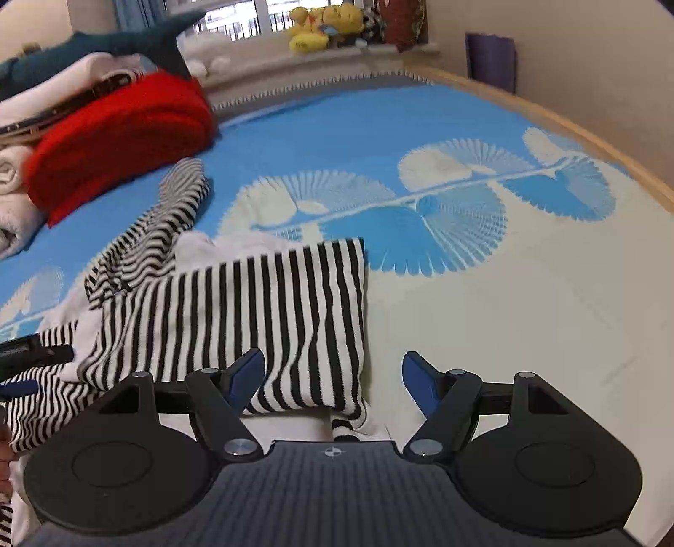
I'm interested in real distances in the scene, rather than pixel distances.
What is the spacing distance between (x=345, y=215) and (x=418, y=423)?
0.922 feet

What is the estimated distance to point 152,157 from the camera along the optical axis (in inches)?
26.31

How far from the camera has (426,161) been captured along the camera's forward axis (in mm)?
496

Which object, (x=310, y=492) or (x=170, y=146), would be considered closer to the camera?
(x=310, y=492)

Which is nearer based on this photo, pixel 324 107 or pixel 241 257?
pixel 241 257

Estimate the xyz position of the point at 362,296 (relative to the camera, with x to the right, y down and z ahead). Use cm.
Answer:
(2.6, 1.1, 29.6)

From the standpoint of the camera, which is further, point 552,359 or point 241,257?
point 241,257

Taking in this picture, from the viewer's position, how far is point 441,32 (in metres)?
1.003

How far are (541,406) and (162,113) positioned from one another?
847 millimetres

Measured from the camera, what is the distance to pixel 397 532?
36 millimetres

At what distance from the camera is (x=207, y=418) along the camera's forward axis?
0.068m

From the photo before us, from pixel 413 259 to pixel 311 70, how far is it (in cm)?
113.3

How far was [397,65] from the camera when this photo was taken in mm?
1131

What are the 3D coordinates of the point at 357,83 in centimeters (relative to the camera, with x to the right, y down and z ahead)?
(8.6, -76.2, 102.1)

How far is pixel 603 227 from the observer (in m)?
0.336

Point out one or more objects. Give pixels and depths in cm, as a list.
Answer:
- folded red garment (122, 134): 58.2 cm
- purple box (490, 58): 89.2 cm

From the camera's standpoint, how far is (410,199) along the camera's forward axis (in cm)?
42.1

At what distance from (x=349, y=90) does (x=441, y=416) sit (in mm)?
1113
